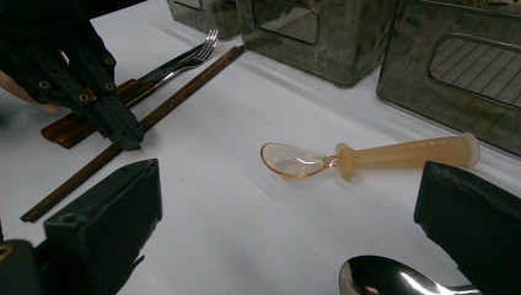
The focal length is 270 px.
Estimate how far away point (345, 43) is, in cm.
20.7
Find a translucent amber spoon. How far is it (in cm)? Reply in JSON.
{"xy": [294, 162], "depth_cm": 18.1}
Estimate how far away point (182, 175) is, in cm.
18.9
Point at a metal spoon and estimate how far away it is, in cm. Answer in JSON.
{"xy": [374, 274], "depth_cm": 11.2}
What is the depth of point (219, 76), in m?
0.28
